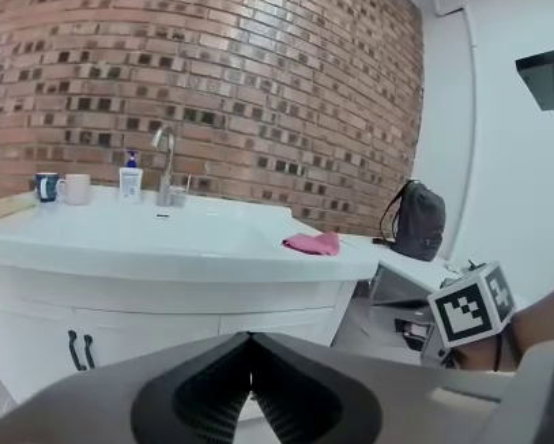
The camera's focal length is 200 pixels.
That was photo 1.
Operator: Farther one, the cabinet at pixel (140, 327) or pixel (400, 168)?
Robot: Pixel (400, 168).
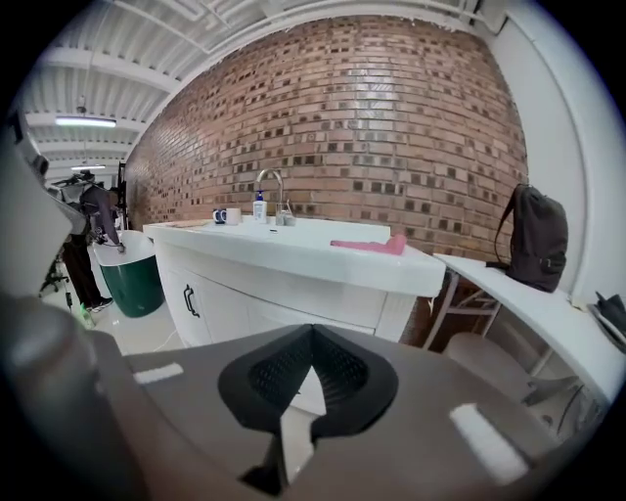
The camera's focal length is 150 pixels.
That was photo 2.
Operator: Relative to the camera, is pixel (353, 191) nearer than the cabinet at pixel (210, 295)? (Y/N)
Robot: N.
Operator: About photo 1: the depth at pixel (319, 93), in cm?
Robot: Approx. 87.5 centimetres.
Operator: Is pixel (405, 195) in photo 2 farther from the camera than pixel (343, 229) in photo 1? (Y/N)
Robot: N.
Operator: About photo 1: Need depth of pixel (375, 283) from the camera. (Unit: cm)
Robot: Approx. 125.3 centimetres.
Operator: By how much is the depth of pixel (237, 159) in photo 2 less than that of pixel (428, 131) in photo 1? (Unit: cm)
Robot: 41.3 centimetres.
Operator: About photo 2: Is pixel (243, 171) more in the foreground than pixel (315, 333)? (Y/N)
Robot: N.
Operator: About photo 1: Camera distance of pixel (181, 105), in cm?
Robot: Approx. 65.3 centimetres.
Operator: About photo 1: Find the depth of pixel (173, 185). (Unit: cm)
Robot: Approx. 65.3 centimetres.
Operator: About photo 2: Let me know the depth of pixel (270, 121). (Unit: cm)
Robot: Approx. 68.8 centimetres.
